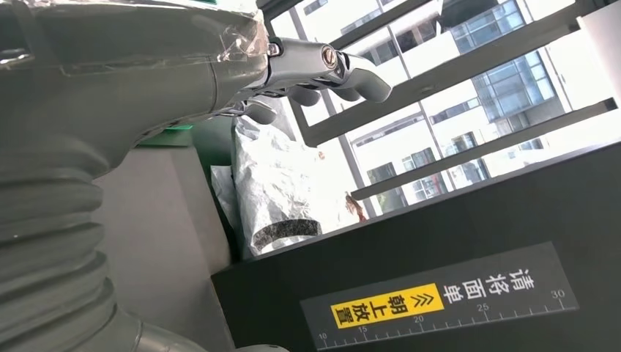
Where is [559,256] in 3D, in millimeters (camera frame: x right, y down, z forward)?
(176, 56, 221)

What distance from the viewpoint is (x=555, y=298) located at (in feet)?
0.733

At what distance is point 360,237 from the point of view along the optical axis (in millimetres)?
277

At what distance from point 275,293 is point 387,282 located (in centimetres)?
11.4

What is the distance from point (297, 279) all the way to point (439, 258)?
0.431 feet

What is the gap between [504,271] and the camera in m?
0.235

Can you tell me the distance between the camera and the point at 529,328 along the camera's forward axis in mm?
231

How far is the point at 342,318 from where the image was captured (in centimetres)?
28.8

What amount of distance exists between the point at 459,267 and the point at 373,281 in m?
0.072

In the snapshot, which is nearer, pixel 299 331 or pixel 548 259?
pixel 548 259

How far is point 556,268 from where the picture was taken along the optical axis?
22.2 centimetres

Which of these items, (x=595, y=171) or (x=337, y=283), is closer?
(x=595, y=171)

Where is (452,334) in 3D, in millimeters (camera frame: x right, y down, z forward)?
(113, 126, 251)

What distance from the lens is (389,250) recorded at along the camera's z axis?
0.267 metres

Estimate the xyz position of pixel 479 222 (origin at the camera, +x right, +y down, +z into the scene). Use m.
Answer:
(0.128, 0.034, 0.239)

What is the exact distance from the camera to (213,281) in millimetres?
346

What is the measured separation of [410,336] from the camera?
0.265 meters

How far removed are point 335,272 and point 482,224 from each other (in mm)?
131

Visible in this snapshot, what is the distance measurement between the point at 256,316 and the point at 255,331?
0.016 metres

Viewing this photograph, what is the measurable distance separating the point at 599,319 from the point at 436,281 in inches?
4.15
